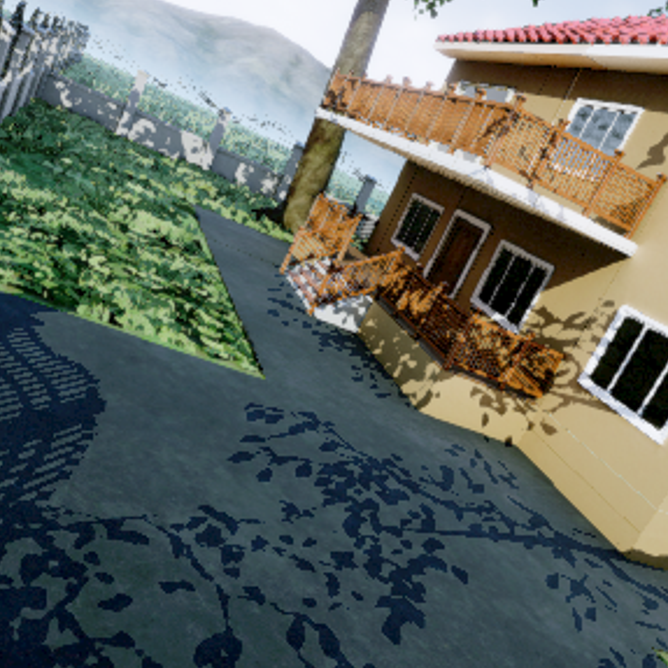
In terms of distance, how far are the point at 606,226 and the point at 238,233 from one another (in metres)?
9.96

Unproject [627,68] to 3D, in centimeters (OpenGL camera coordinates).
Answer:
(514, 469, -1335)

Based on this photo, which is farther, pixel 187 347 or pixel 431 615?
pixel 187 347

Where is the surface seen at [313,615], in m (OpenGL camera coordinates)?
(-0.17, -2.15, -5.69)

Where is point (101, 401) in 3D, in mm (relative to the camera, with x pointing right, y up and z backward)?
(-2326, -668, -7310)

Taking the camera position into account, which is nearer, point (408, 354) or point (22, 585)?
point (22, 585)

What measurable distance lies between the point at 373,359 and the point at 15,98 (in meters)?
13.0

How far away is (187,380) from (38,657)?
15.9 feet

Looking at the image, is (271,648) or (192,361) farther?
(192,361)

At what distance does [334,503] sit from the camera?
299 inches

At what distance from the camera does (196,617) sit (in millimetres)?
5047

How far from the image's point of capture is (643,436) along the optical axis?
1051 cm

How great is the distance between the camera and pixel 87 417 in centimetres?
688

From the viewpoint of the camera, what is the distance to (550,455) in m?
12.0

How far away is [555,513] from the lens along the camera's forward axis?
34.3 feet

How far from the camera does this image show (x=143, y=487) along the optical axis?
623 centimetres

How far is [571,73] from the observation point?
15087 millimetres

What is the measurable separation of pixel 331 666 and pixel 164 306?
663 cm

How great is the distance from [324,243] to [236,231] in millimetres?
2458

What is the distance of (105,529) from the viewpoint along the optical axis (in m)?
5.47

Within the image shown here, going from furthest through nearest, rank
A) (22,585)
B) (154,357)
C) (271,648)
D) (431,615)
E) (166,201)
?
(166,201) → (154,357) → (431,615) → (271,648) → (22,585)

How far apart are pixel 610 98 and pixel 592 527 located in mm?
7731

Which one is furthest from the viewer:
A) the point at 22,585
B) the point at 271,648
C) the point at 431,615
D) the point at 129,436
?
the point at 129,436
